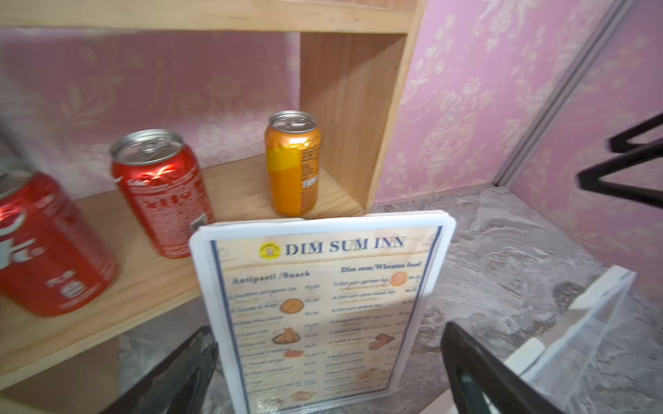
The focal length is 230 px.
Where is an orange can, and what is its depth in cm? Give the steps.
Location: (294, 161)
Opposite edges: (267, 163), (318, 163)
Apparent size = 318 - 267 = 51 px
True size: about 5.8 cm
Distance = focal length * true size / apparent size = 230 * 5.8 / 51 = 26.2 cm
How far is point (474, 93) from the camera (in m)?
0.581
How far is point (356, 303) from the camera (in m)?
0.247
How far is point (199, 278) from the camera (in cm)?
19.1
